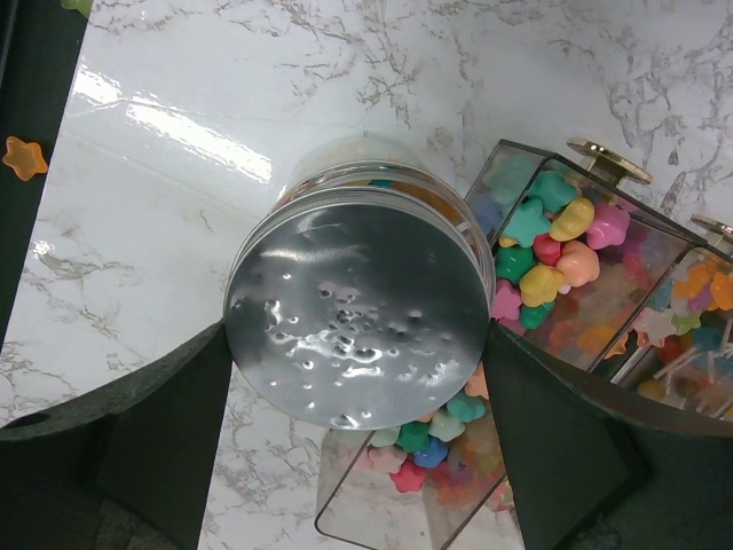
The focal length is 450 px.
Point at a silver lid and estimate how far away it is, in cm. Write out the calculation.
Location: (355, 306)
Edges: (228, 335), (481, 284)
Apparent span = sqrt((481 - 228)^2 + (335 - 284)^2) = 258 px
Physical span ≈ 7.7 cm
Depth = focal length * physical span / apparent span = 450 * 7.7 / 258 = 13.4 cm
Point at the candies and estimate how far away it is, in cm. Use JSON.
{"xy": [546, 245], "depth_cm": 22.7}
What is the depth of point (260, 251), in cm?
12.6
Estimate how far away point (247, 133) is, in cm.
22.1
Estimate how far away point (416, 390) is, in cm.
14.4
